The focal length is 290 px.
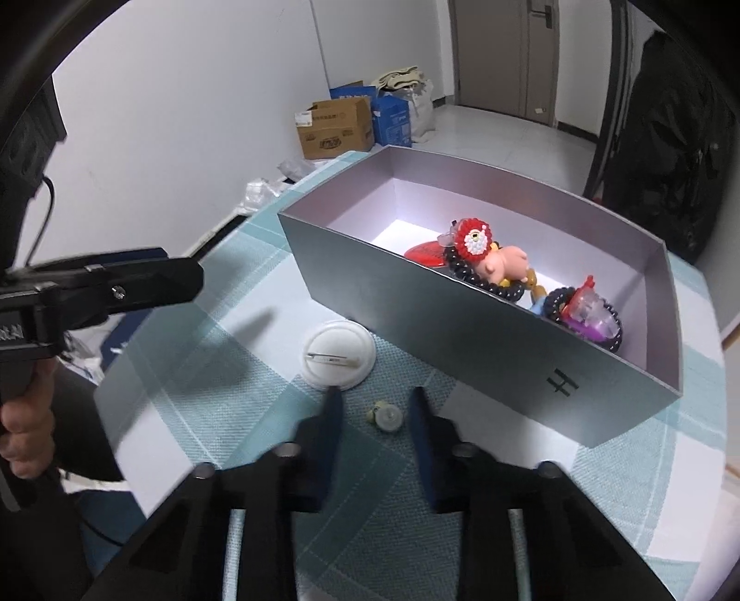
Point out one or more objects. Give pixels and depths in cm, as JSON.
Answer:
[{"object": "white pin badge", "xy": [338, 354], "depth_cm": 14.5}, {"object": "small pale stud", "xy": [386, 416], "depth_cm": 11.4}, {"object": "silver box", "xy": [463, 319], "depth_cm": 9.6}]

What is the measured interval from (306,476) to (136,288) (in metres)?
0.084

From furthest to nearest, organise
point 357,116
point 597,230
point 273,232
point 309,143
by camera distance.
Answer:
point 309,143
point 357,116
point 273,232
point 597,230

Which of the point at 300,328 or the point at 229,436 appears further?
the point at 300,328

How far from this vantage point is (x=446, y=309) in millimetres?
98

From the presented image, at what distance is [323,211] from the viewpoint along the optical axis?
147mm

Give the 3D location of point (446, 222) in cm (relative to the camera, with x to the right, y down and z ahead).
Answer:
(4.8, -6.8, 18.3)

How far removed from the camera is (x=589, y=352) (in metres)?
0.067

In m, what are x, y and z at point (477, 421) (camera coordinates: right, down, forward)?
(0.045, 0.045, 0.117)

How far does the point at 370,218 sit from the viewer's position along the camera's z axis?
0.603ft

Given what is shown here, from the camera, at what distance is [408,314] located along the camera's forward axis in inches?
4.58

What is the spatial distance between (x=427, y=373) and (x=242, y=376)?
0.327ft

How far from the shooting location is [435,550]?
3.37 inches

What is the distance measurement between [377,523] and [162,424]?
5.34 inches

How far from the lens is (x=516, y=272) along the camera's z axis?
0.454ft

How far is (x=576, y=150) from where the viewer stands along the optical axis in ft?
4.114

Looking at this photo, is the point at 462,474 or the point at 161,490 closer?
the point at 462,474

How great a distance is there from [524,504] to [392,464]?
2.49 inches
